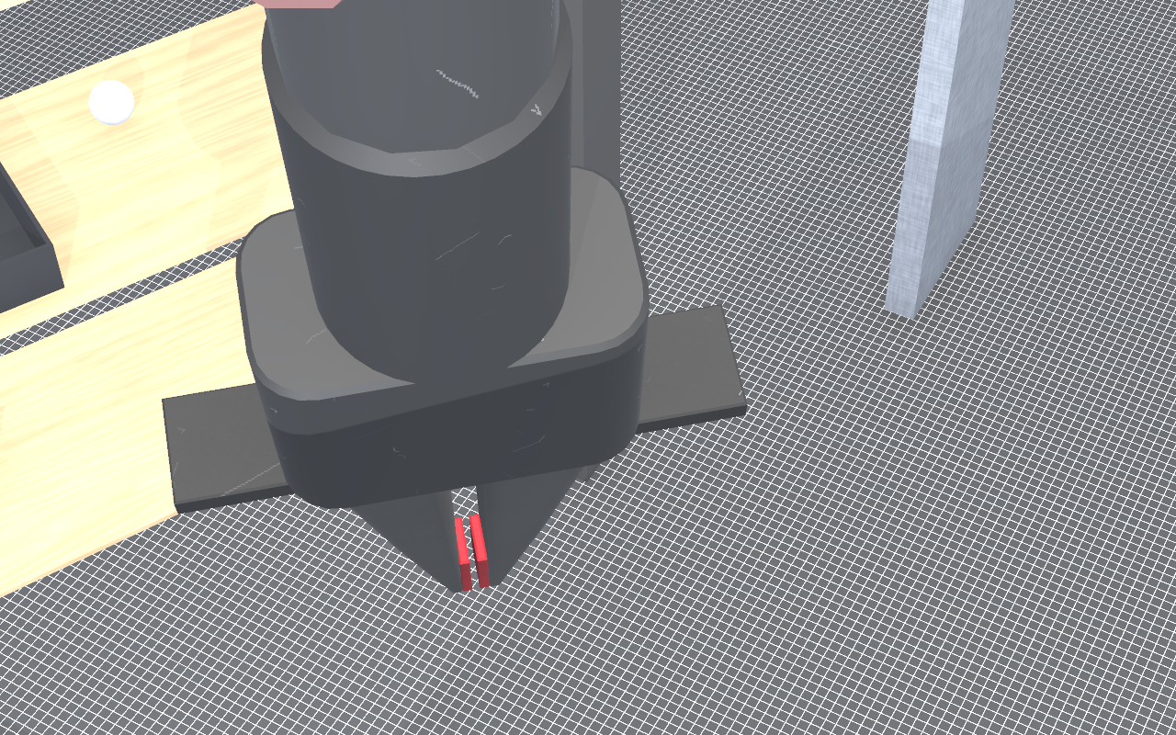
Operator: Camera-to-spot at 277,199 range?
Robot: ~178 cm.
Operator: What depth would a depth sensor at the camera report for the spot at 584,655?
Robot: ~183 cm.
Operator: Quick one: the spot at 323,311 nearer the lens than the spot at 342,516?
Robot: Yes.
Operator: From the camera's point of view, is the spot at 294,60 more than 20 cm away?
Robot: Yes.
